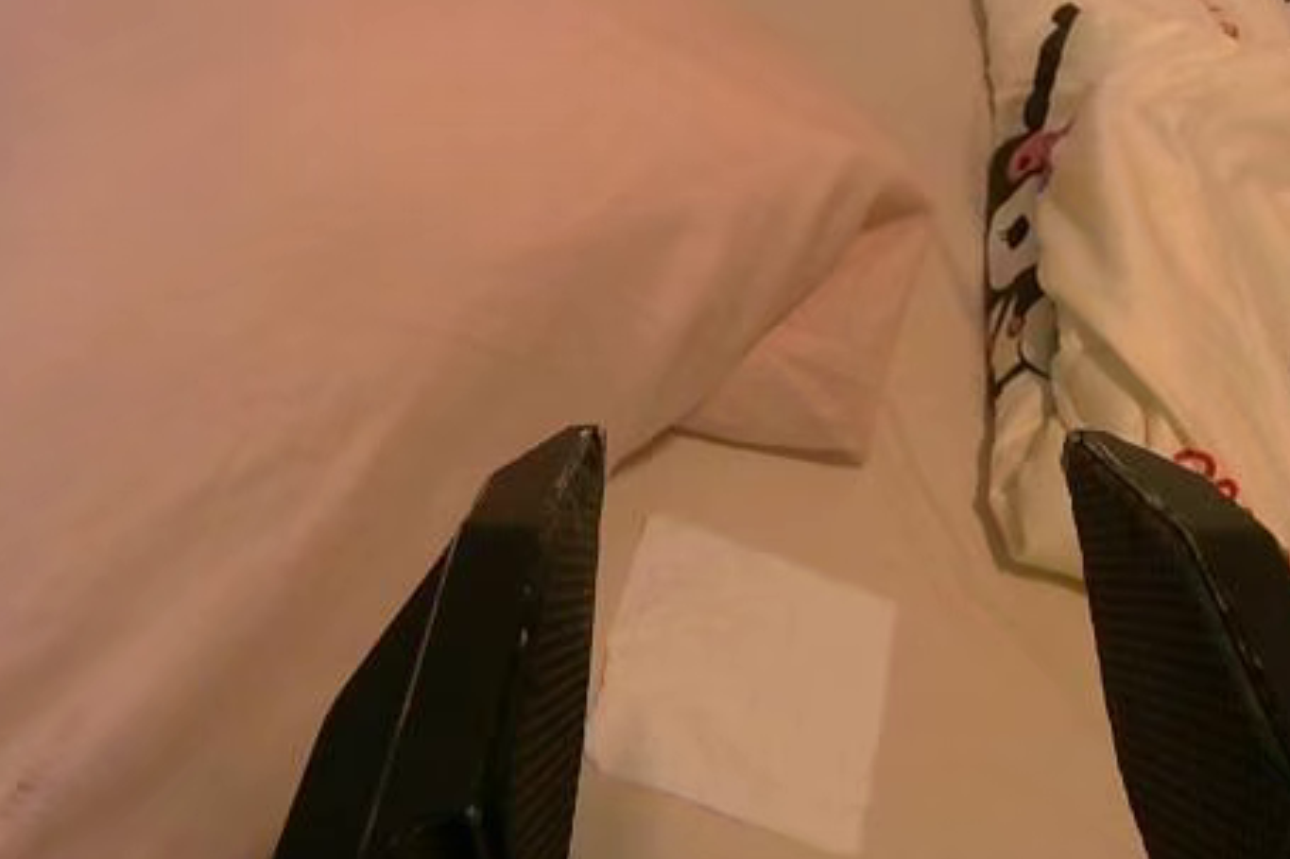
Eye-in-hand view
width of the white square tissue at 747,661? Roughly is fine.
Answer:
0.11 meters
